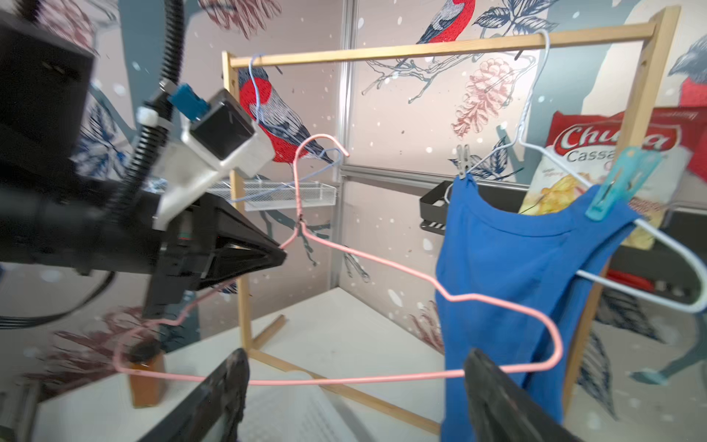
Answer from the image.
> Which vertical edge of the picture, right or left, is furthest from the light blue-teal clothespin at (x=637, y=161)?
[A] left
[B] right
[A]
> To tow the light blue-teal clothespin further from the centre of the photo, which side of it should the rope be tied to, left or right?
[A] left
[B] right
[B]
